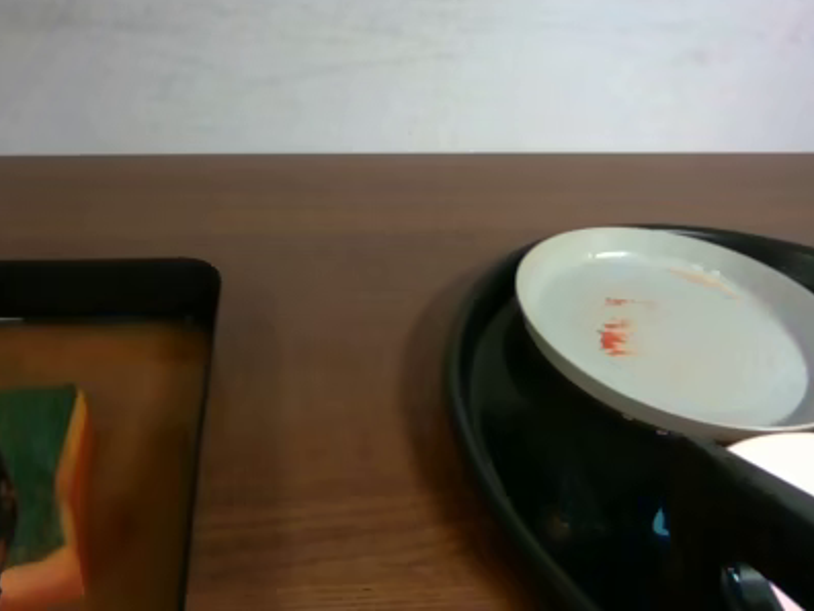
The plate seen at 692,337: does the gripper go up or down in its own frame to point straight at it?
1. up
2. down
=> 2
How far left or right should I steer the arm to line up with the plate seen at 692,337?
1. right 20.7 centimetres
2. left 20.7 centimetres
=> 1
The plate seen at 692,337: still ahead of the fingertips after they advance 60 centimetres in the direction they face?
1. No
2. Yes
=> 1
